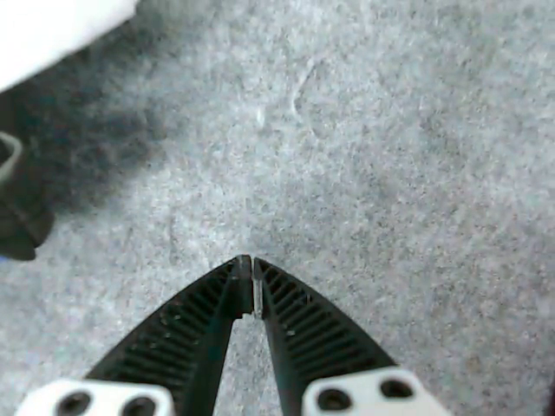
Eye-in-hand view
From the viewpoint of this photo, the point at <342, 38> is 13 cm away.
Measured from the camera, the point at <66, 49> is 9 cm away.
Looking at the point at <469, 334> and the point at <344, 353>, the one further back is the point at <469, 334>.
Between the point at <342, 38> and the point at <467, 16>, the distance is 4 cm.
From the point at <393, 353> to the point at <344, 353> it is 7 cm.
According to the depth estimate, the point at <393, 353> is 14 cm from the camera.
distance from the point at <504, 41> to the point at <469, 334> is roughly 10 cm
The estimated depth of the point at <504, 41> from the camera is 14 cm.
